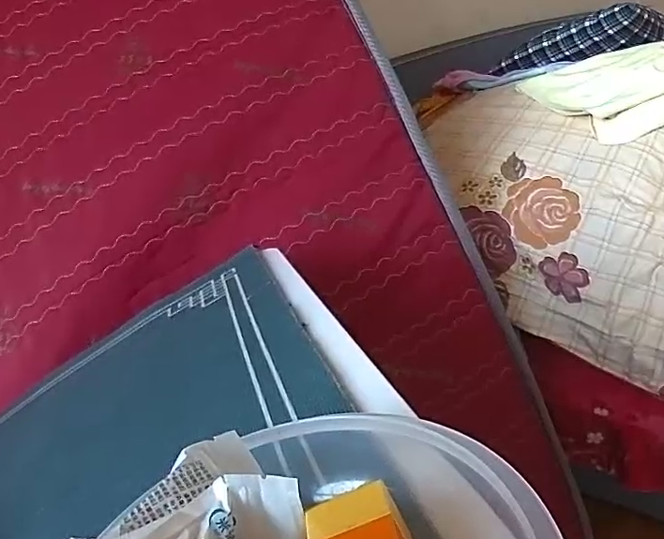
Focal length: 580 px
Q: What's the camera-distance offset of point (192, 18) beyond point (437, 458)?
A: about 55.2 cm
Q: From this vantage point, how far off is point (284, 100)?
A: about 77.4 cm
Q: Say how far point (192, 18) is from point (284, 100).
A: about 18.9 cm
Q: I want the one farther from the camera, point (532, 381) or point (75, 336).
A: point (532, 381)
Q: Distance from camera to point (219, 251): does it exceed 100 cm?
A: no
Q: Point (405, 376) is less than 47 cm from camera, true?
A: no
